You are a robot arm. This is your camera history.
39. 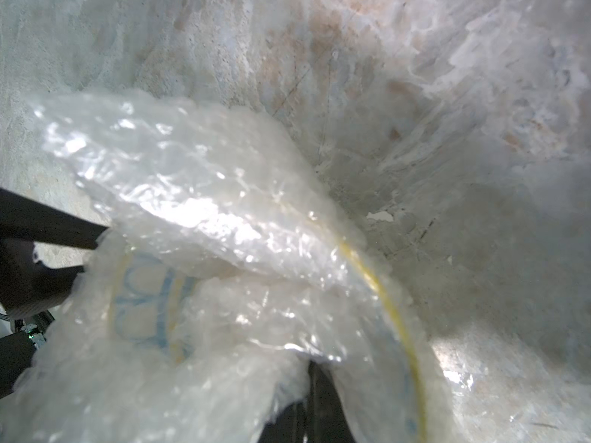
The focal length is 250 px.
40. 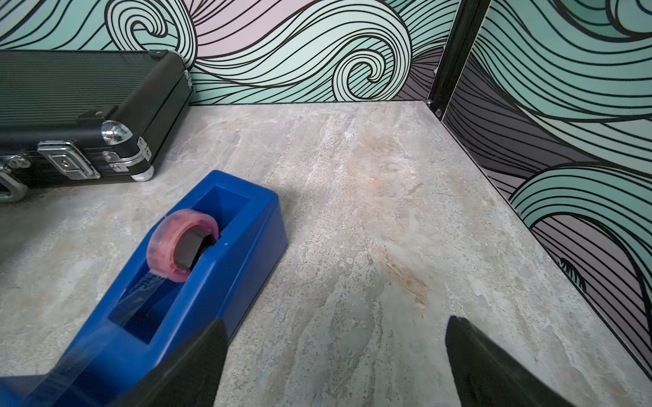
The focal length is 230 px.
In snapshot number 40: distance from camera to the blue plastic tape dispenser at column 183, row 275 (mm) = 134
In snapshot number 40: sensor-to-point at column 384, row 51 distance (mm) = 398
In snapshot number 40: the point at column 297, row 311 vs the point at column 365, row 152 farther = point at column 365, row 152
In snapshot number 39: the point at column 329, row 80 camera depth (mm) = 114
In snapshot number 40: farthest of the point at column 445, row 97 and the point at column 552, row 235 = point at column 445, row 97
